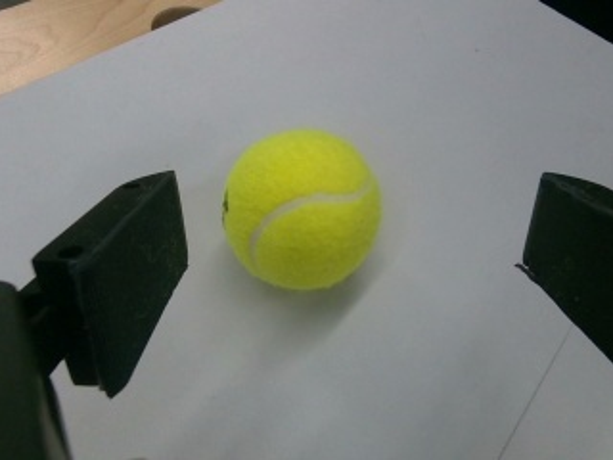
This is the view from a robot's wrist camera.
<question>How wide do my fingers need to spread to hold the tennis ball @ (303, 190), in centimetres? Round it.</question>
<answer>approximately 6 centimetres</answer>
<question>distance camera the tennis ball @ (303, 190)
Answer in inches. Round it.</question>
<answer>approximately 6 inches</answer>
